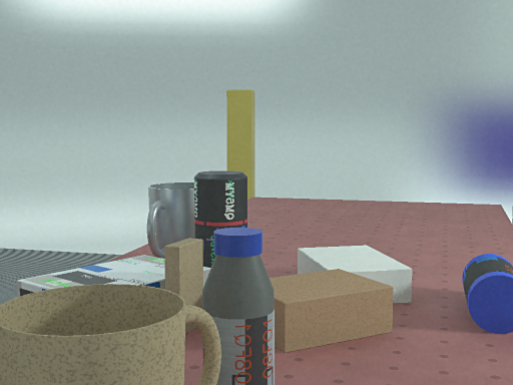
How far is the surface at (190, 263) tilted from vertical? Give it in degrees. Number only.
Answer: 0
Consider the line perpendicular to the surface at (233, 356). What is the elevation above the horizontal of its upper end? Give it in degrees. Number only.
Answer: 0
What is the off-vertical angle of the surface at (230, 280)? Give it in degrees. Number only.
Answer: 22
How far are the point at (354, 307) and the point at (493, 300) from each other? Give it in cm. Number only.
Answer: 13
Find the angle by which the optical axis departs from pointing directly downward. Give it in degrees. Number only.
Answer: 83
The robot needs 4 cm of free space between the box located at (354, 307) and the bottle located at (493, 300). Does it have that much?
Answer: Yes.
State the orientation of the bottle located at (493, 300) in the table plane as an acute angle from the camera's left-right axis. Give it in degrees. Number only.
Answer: 77
